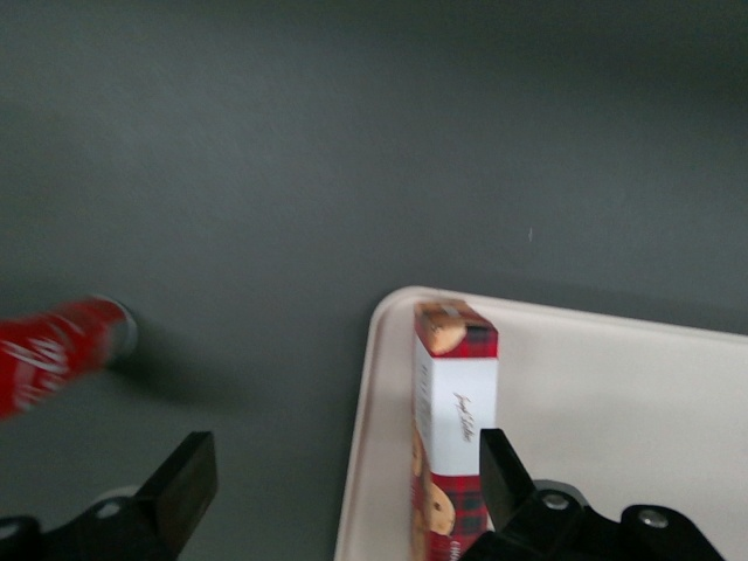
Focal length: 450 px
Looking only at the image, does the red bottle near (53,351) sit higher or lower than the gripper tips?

In the image, the red bottle near (53,351) appears higher than the gripper tips.

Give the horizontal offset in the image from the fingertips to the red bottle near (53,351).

That's 17 cm to the left.

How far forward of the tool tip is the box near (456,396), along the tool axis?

Approx. 9 cm.

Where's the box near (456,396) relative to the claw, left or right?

From what I can see, right.

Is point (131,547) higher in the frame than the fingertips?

No.

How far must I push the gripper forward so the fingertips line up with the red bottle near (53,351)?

I'd say 9 cm.

